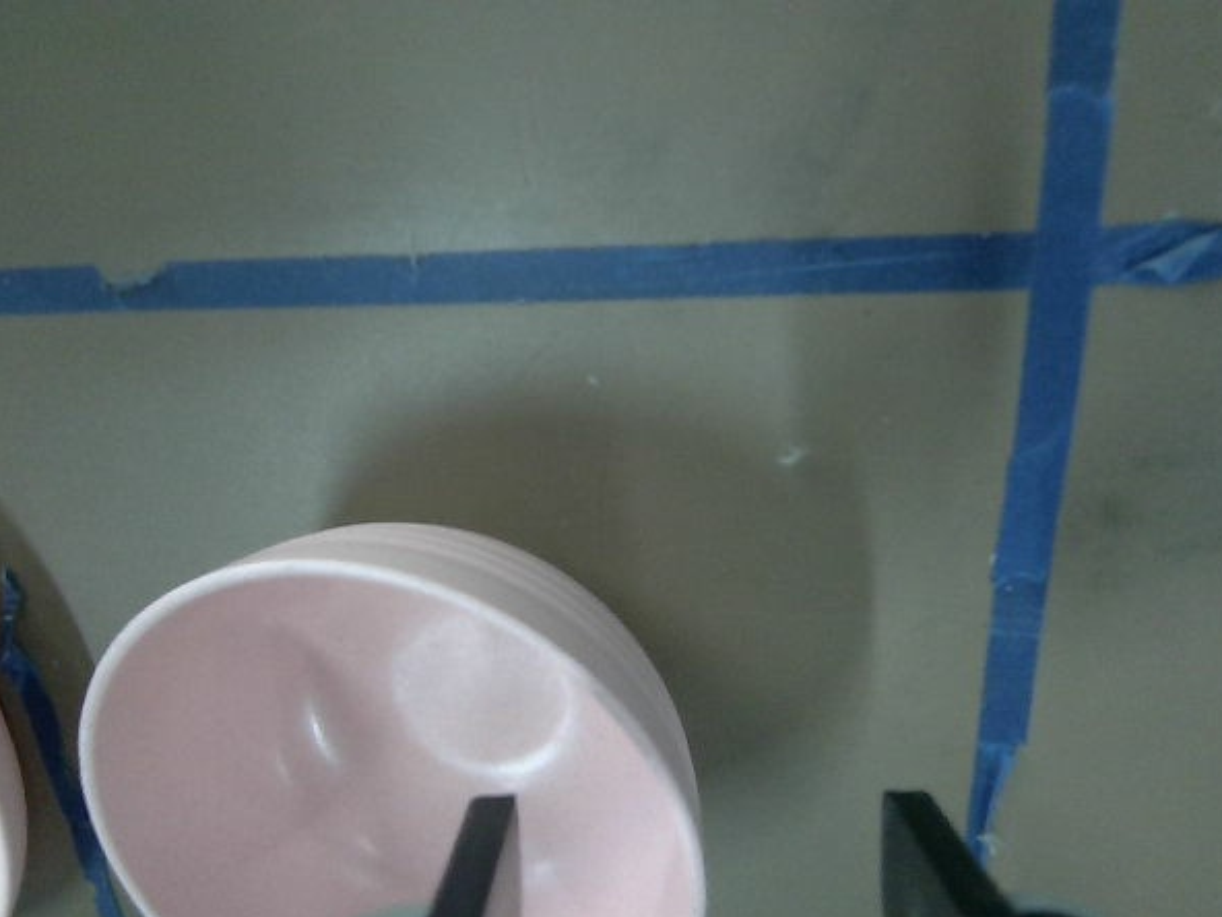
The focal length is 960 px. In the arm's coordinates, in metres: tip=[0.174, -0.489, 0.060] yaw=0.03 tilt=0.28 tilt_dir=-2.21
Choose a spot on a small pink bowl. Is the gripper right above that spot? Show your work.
Small pink bowl: pixel (296, 723)
Going straight down, the gripper lands at: (699, 844)
Error right in the picture ≈ -0.096 m
Error up in the picture ≈ -0.009 m (as if seen from straight overhead; perspective puts the point's pixel above the landing spot)
Picture right, in the arm's axes = (cos(yaw), sin(yaw)) = (cos(0.03), sin(0.03)) = (1.000, 0.030)
Picture up, in the arm's axes = (-sin(yaw), cos(yaw)) = (-0.030, 1.000)
Move = error right × picture right + error up × picture up = -0.096 × (1.000, 0.030) + (-0.009) × (-0.030, 1.000) = (-0.096, -0.012) m
New position = tip + move = (0.174, -0.489) + (-0.096, -0.012) = (0.078, -0.501) m
Distance to move = √((-0.096)² + (-0.012)²) = 0.097 m
Lined up (within 0.02 m)? 0.097 ≥ 0.02, so no
